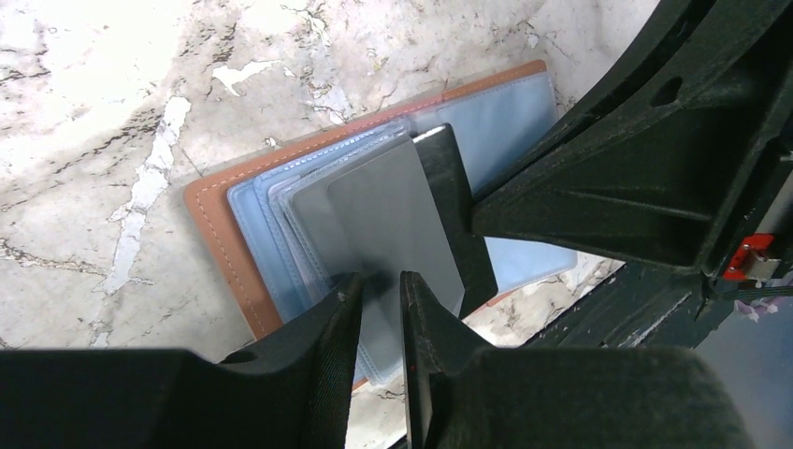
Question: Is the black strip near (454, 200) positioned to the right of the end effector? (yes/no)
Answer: Yes.

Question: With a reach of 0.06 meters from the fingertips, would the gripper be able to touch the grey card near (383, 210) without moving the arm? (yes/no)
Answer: Yes.

